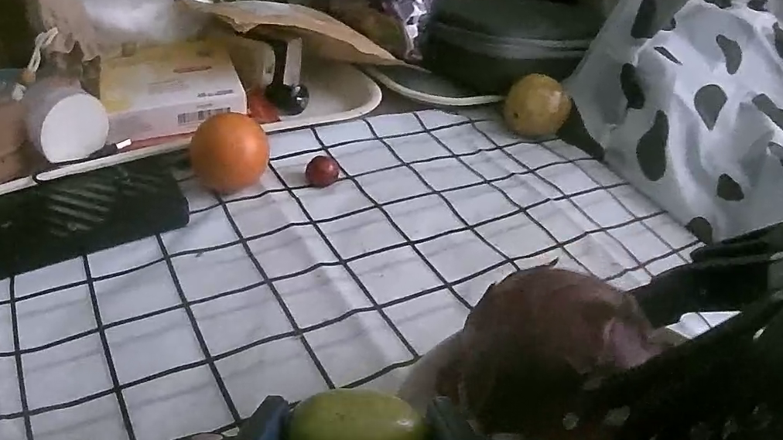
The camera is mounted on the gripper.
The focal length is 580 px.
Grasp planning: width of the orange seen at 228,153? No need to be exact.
About 5 cm

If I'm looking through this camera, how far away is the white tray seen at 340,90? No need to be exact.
About 49 cm

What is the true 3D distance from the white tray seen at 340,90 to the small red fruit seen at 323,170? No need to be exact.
About 14 cm

